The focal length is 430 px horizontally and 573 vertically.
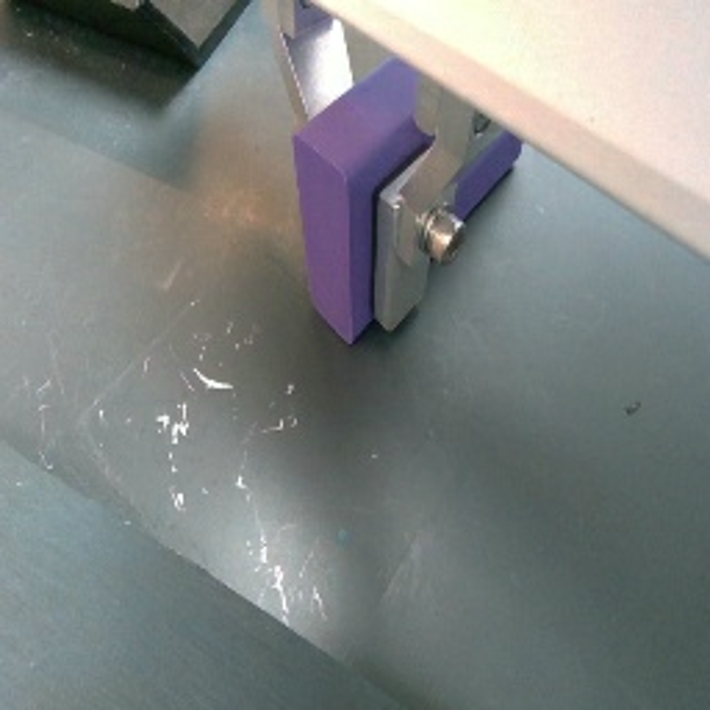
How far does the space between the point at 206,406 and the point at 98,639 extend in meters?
0.059

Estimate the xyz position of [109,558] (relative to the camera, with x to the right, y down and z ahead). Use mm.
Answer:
(-57, 36, 102)

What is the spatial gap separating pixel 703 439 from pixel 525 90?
0.397 ft

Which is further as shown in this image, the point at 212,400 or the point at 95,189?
the point at 95,189

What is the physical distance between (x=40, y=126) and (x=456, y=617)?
0.712 ft

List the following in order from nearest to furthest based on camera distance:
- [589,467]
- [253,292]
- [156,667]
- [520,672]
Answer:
[156,667] < [520,672] < [589,467] < [253,292]

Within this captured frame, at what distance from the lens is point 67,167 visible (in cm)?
17.5

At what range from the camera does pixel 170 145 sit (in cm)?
18.2

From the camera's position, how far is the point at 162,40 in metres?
0.187

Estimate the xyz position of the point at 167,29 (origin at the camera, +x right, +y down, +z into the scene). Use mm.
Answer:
(-75, -102, 179)

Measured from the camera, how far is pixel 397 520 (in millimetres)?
124

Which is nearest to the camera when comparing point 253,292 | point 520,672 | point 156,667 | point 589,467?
point 156,667

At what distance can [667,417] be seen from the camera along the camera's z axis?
0.452 ft

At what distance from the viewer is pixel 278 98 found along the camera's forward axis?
7.68 inches

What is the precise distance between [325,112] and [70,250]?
107mm

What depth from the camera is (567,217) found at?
6.72 inches

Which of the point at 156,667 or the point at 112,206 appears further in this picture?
the point at 112,206

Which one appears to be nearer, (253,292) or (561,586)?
(561,586)

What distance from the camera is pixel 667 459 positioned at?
0.132 m

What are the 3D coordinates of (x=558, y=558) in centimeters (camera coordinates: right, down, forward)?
(5.9, 4.3, 12.0)

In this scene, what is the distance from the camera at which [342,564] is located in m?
0.119

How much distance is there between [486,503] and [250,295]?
0.305 ft
